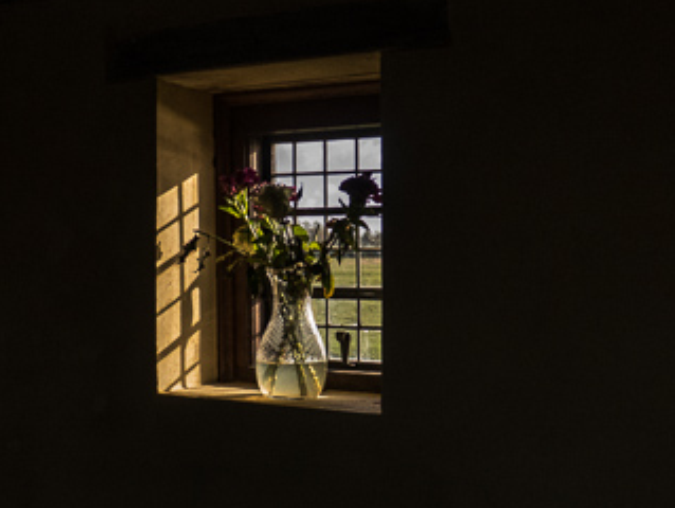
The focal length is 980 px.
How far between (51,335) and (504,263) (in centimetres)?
149

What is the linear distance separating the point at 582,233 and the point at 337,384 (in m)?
1.03

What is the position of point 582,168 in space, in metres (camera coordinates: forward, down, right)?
(2.29, -0.20, 0.57)

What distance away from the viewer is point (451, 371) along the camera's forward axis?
96.1 inches

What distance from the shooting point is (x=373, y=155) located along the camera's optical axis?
305 cm

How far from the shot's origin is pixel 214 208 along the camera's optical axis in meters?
3.16

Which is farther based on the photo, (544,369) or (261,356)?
(261,356)

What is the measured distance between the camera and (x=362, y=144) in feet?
10.0

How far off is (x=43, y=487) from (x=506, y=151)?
5.91 ft

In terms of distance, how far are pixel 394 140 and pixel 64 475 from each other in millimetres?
1489

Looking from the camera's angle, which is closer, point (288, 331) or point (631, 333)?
point (631, 333)

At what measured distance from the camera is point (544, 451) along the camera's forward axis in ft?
7.62

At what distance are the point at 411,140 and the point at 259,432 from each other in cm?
90

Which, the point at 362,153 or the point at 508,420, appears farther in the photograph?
the point at 362,153

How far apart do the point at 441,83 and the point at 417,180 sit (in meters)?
0.25

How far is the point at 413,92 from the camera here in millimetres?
2497

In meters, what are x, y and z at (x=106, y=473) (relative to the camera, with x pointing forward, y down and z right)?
(2.93, 0.67, -0.70)

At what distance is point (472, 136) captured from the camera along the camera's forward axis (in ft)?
7.96

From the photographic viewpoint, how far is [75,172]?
301cm

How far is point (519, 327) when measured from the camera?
93.0 inches

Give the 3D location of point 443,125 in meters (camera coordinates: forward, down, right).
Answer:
(2.46, -0.32, 0.26)
